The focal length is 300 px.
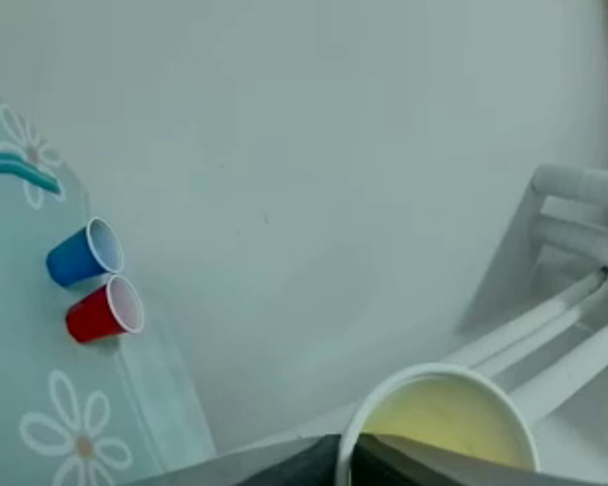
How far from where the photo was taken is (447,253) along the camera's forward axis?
93.9 cm

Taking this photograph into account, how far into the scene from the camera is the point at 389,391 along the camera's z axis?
0.10 metres

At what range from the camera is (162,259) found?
74.7cm

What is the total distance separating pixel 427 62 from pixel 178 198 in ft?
2.49

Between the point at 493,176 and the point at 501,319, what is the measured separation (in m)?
0.62

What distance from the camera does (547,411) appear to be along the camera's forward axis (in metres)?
0.47

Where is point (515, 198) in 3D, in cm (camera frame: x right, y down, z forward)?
(76.4, -19.0, 94.9)

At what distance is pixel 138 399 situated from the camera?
393 mm

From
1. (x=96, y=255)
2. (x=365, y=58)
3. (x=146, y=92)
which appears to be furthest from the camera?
(x=365, y=58)

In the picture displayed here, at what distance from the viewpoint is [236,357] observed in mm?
856

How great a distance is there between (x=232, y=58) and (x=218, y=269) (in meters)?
0.52

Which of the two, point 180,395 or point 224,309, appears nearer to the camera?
point 180,395

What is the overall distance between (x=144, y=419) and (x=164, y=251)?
0.45m

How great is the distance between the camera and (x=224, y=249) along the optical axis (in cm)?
77.8

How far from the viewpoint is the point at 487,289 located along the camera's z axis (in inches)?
40.41

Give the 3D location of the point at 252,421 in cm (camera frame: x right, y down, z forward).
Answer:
(-19.5, 60.6, 92.6)

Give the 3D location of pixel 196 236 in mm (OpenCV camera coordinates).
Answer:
(-270, -21, 754)

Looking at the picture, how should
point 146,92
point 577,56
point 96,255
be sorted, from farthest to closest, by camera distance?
point 577,56 → point 146,92 → point 96,255

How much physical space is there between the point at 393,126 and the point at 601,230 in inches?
31.89

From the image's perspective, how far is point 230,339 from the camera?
83.9 centimetres

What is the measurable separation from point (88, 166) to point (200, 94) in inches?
12.13

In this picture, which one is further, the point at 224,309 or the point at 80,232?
the point at 224,309
